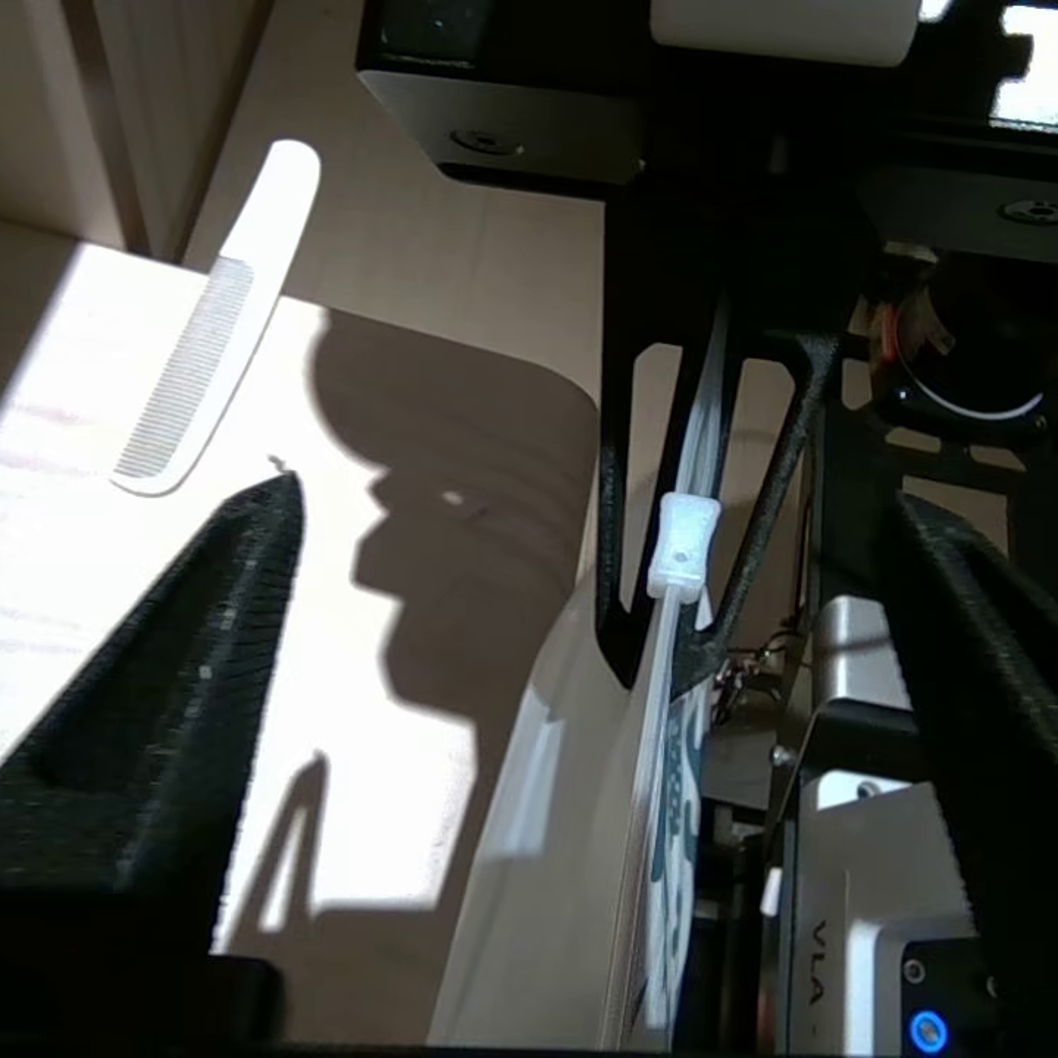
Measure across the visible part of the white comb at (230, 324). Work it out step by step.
Physical span: about 2.8 cm
Edges: (194, 307), (262, 340)
Span in pixels = sqrt((262 - 194)^2 + (340 - 307)^2) = 76 px
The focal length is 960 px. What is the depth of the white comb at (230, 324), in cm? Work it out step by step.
Distance = focal length * physical span / span in pixels = 960 * 2.8 / 76 = 35.4 cm
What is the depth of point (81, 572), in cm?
30.7
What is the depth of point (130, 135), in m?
0.318
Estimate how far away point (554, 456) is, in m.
0.357
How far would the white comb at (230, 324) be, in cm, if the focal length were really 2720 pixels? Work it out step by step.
Distance = focal length * physical span / span in pixels = 2720 * 2.8 / 76 = 100.2 cm
